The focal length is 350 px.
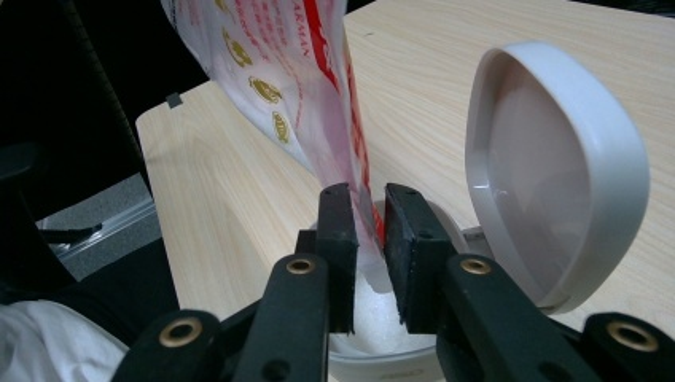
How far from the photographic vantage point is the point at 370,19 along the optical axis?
0.582 meters

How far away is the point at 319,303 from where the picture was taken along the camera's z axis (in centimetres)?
6.1

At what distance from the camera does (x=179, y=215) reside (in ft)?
1.176

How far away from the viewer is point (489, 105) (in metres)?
0.131

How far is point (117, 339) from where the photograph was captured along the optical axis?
34.2cm

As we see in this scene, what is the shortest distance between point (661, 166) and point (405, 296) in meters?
0.303

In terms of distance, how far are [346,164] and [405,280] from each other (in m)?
0.058

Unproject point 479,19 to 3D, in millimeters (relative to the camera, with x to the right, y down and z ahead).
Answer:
(206, -246, 494)

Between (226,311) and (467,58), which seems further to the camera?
(467,58)

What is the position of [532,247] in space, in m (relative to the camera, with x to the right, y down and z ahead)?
(0.070, 0.020, 0.124)

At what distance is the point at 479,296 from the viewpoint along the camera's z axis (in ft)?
0.201

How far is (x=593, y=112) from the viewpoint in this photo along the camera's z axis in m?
0.075

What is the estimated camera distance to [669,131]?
287mm

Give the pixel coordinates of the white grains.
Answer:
[366,314]

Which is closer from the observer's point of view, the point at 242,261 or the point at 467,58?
the point at 242,261

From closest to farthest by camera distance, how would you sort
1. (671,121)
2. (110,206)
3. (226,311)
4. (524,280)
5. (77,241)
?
(524,280)
(226,311)
(671,121)
(77,241)
(110,206)

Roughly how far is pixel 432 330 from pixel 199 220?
0.310 meters

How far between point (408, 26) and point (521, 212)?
0.481 meters
